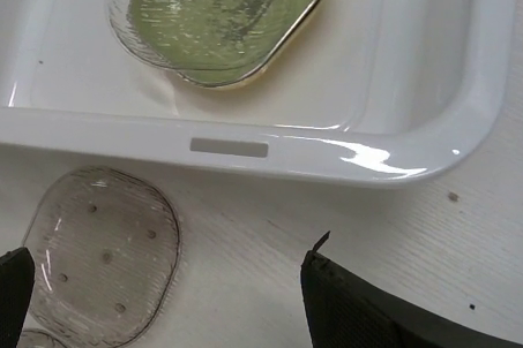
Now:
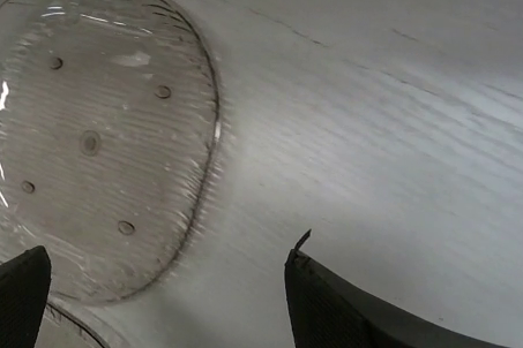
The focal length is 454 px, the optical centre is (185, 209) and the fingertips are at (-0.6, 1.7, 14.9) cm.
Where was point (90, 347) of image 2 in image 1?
out of view
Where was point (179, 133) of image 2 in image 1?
[157, 257]
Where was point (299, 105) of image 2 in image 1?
[221, 251]
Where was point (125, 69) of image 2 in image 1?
[131, 218]
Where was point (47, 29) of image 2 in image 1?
[91, 190]
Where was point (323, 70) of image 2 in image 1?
[234, 235]
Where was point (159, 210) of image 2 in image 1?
[141, 299]
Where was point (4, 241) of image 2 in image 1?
[43, 309]
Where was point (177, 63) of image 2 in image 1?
[160, 220]
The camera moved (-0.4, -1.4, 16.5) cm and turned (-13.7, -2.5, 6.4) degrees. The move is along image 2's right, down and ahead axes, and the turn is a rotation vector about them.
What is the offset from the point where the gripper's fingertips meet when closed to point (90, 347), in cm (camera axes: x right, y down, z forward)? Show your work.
Match in image 1: out of view, so can't triangulate
Depth ≈ 22.8 cm
Right of the camera = (x − centre x) × depth ÷ focal length = (90 − 185) × 22.8 ÷ 454 = -4.8 cm
Down from the camera = (y − centre y) × depth ÷ focal length = (347 − 209) × 22.8 ÷ 454 = 6.9 cm
From the fingertips = (right, down, depth) − fingertips = (-4.8, 6.9, 22.8) − (-0.6, 1.7, 14.9) = (-4.2, 5.2, 7.9) cm
Would the fingertips close on that exact spot? no
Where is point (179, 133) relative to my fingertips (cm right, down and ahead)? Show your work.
Match in image 1: (157, 257)
Lens distortion: small
Without the rotation = (157, 257) rotated by (13.7, 2.5, -6.4) degrees = (176, 150)
Parallax in y = 150 − 133 = 17 px
Pixels from centre = 150 − 209 = -59 px
Depth = (focal length × move down − pixels from centre × move ahead) ÷ parallax = (454 × (-1.4) − (-59) × 16.5) ÷ 17 = (-635.6 − (-973.5)) ÷ 17 = 337.9 ÷ 17 = 19.9 cm
Right of the camera = (x − centre x) × depth ÷ focal length = (179 − 185) × 19.9 ÷ 454 = -0.3 cm
Down from the camera = (y − centre y) × depth ÷ focal length = (133 − 209) × 19.9 ÷ 454 = -3.3 cm
From the fingertips = (right, down, depth) − fingertips = (-0.3, -3.3, 19.9) − (-0.6, 1.7, 14.9) = (0.3, -5.0, 5.0) cm
Would the fingertips close on that exact spot? no
